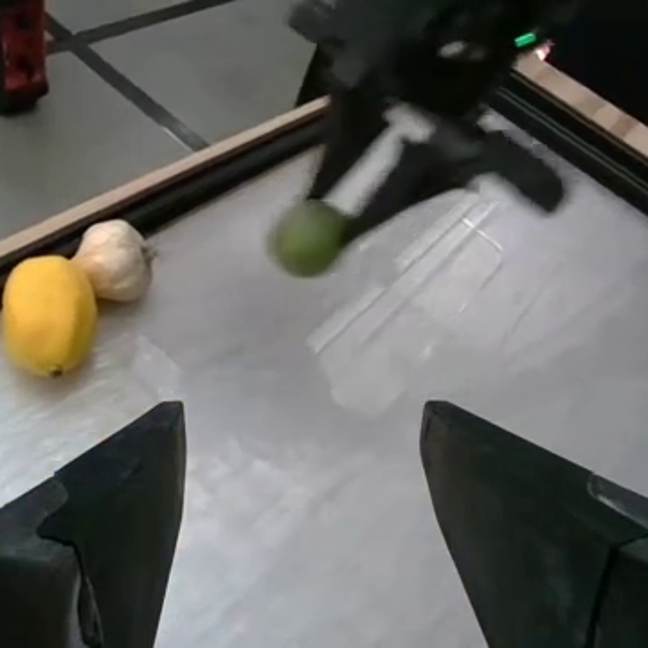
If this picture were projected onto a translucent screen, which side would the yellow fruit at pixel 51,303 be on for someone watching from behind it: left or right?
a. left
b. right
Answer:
b.
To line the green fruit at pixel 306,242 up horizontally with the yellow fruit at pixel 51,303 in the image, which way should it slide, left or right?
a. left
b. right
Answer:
a.
